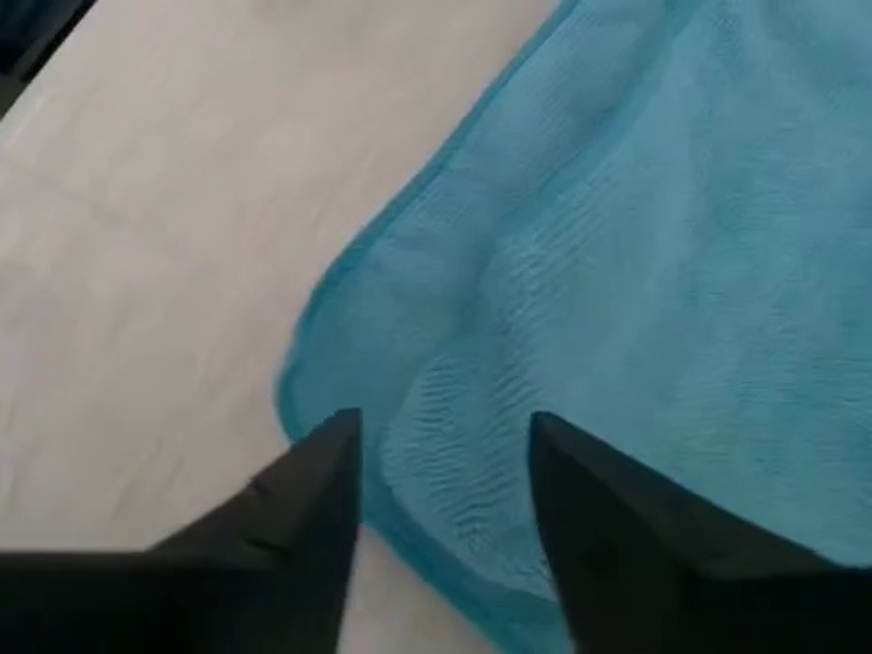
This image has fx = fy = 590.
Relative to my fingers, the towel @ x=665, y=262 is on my right.
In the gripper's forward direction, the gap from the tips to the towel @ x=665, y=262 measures 5.8 centimeters.
